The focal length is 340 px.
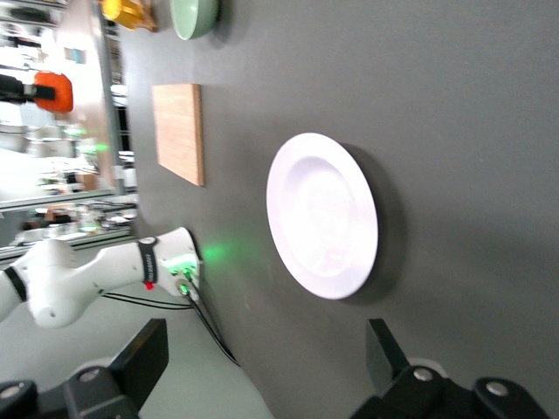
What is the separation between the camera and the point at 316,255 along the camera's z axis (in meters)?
0.480

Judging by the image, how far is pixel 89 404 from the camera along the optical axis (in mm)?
94

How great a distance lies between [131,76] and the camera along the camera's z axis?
1256 mm

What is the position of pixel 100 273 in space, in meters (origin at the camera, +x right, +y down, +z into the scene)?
(-0.449, 0.155, 0.828)

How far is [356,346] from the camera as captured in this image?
0.464 metres

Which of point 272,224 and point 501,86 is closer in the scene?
point 501,86

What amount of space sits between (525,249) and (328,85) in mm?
282

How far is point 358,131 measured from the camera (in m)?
0.400

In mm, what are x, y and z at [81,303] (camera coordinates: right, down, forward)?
(-474, 219, 793)

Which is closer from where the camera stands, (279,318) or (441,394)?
(441,394)

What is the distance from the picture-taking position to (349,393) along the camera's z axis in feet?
1.609

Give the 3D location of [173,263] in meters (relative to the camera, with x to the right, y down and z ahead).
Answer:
(-0.298, 0.144, 0.925)

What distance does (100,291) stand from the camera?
2.731ft

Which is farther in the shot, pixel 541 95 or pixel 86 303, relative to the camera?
pixel 86 303

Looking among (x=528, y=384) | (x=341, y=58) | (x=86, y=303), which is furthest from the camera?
(x=86, y=303)

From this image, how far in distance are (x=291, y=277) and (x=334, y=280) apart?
0.149 m

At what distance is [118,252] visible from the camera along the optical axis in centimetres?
87.5

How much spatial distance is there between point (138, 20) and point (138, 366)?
3.481 ft

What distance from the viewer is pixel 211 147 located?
76.1cm

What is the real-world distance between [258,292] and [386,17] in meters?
0.517

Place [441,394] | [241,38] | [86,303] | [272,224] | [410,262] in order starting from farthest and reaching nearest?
[86,303] > [241,38] > [272,224] > [410,262] > [441,394]

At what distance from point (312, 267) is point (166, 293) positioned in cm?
70.7

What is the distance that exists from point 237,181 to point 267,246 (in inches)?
6.05
